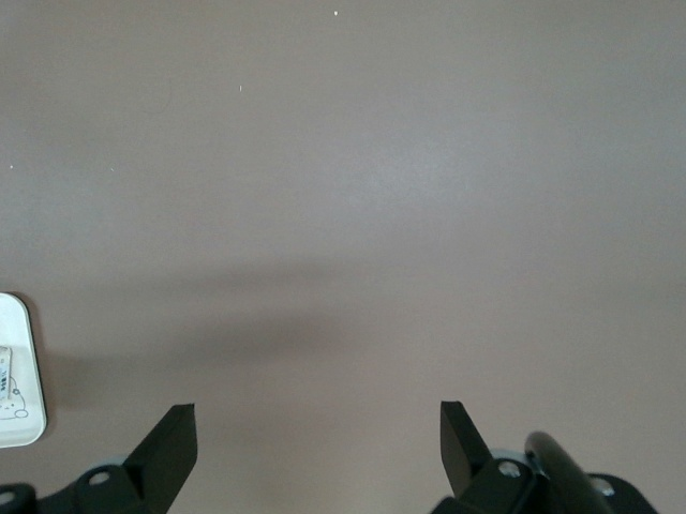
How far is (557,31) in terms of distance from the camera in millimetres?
532

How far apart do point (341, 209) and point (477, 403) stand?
33.6 cm

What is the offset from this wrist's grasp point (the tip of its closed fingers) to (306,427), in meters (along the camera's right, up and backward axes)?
(-0.046, -0.183, -0.429)

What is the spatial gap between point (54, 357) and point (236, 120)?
42.1cm

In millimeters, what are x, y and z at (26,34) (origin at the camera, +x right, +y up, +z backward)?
(-412, 290, -533)

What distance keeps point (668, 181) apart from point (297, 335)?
546mm

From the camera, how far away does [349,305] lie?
0.57m

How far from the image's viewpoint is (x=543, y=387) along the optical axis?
0.59 meters

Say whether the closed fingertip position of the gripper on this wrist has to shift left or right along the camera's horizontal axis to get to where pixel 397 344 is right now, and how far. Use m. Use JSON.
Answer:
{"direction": "right", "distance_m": 0.083}

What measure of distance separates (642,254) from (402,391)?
0.38m

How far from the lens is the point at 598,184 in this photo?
0.56 meters

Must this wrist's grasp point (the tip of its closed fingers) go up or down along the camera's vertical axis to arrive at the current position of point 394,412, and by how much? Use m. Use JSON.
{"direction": "down", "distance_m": 0.160}

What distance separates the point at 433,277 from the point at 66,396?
548mm

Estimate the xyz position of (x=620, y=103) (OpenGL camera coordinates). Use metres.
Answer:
(0.363, 0.206, -0.543)

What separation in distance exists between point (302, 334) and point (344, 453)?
0.614ft

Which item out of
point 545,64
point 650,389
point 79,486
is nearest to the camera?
point 79,486

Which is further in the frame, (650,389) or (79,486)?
(650,389)

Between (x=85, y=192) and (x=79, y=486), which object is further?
(x=85, y=192)

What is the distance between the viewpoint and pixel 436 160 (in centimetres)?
55.1

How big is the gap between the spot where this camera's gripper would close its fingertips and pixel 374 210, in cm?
41.7

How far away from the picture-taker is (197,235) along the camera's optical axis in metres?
0.56

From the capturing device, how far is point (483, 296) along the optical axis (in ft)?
1.88

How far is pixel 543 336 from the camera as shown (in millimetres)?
579

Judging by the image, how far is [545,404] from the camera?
0.59m

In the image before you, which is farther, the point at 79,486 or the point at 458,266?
the point at 458,266

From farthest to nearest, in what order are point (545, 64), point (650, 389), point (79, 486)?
point (650, 389), point (545, 64), point (79, 486)

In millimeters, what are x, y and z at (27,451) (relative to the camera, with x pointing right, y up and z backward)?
(-462, -280, -598)
